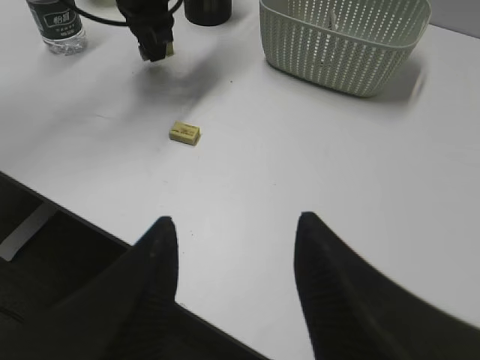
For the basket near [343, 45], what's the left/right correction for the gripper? From here, 0.133 meters right.
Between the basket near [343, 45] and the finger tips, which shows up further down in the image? In the image, the finger tips appear further down.
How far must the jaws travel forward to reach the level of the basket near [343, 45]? Roughly 0.357 meters.
